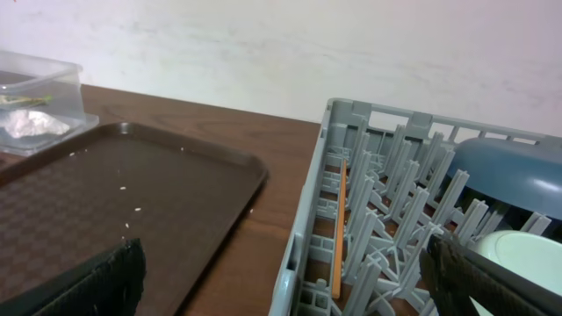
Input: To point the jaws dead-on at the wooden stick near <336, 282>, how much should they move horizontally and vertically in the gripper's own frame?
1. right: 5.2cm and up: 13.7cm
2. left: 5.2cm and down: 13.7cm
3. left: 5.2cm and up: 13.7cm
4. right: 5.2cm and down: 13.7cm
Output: 4.
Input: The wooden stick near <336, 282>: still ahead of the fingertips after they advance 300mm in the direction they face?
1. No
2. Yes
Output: 1.
